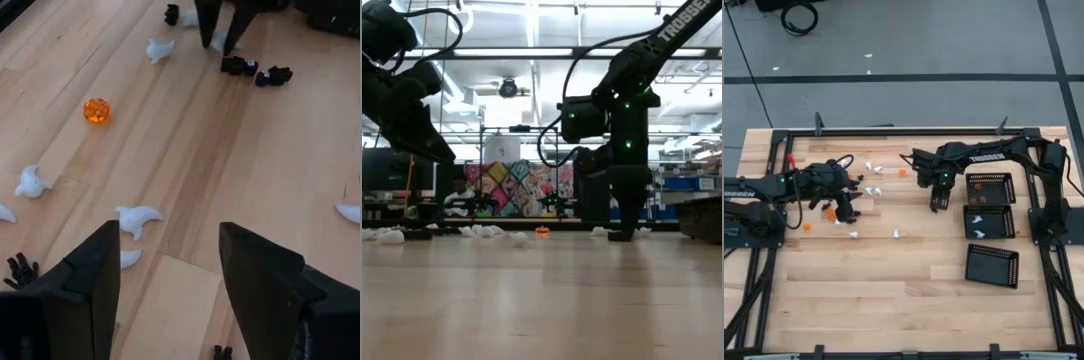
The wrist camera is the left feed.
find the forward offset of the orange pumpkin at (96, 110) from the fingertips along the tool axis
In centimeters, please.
18.6 cm
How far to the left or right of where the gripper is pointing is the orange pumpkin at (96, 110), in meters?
0.060 m to the left
